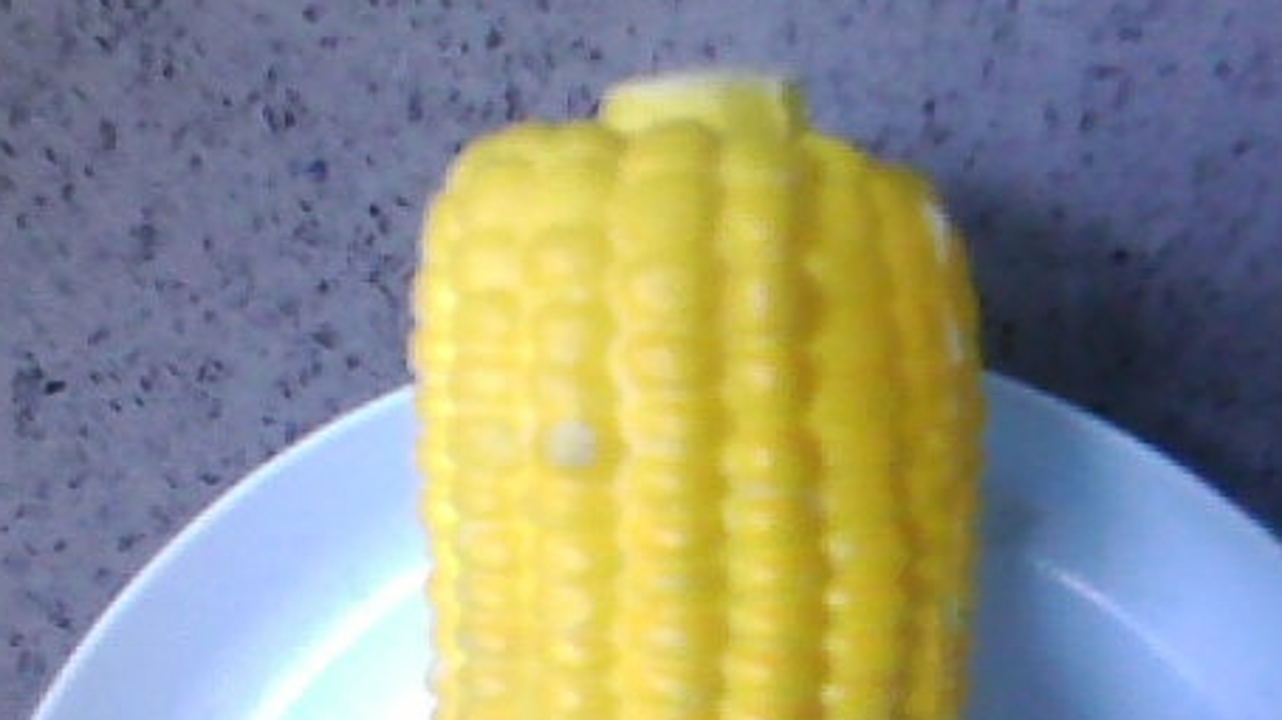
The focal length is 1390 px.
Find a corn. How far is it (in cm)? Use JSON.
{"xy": [698, 326], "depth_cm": 10.6}
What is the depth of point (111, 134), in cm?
19.2
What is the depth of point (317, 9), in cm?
18.7
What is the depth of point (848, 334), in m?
0.109
